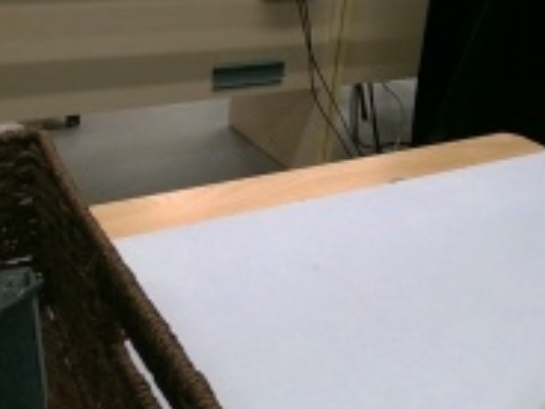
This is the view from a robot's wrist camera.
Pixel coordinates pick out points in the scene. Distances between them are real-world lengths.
* **distance between pixel (173, 283) and pixel (214, 220):** 9.7 cm
* **farthest of pixel (350, 99) and pixel (173, 283):** Pixel (350, 99)
* **pixel (19, 173) z-depth:** 36.8 cm
* **pixel (531, 99) camera depth:** 136.1 cm
* **depth to pixel (66, 217):** 30.8 cm
* **proximity winner pixel (235, 102) vs pixel (214, 220):** Pixel (214, 220)
